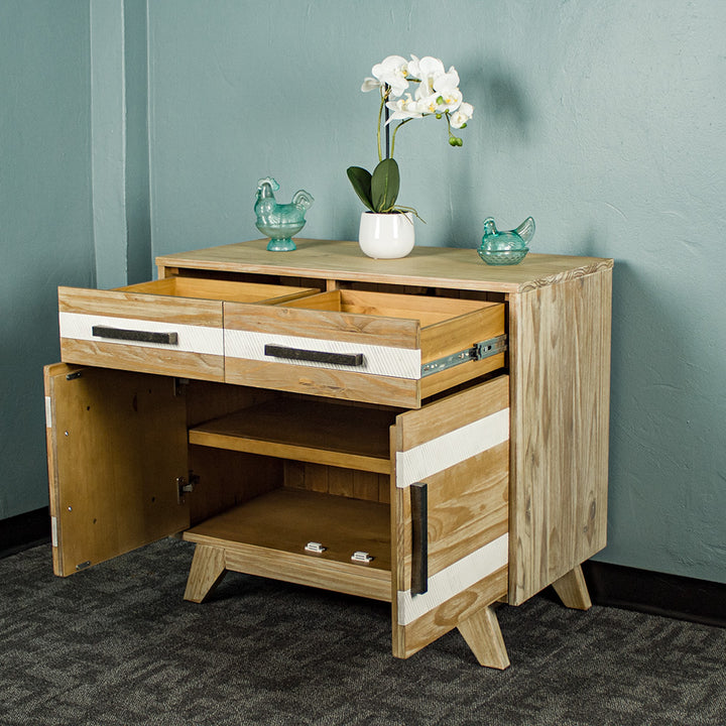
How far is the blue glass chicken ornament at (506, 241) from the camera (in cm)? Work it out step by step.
Opposite edges: (481, 239), (532, 239)
Real span: about 9.9 cm
Apparent span = 532 - 481 = 51 px
Focal length: about 1040 px
Distance from the camera = focal length * real span / apparent span = 1040 * 9.9 / 51 = 201.9 cm
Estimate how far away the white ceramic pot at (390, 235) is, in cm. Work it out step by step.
Opposite edges: (358, 235), (415, 235)
Real span: about 11.8 cm
Apparent span = 415 - 358 = 57 px
Distance from the camera = focal length * real span / apparent span = 1040 * 11.8 / 57 = 215.3 cm
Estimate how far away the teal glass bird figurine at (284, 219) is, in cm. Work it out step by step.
Opposite edges: (273, 178), (273, 251)
Real span: about 16.0 cm
Apparent span = 251 - 178 = 73 px
Distance from the camera = focal length * real span / apparent span = 1040 * 16.0 / 73 = 227.9 cm
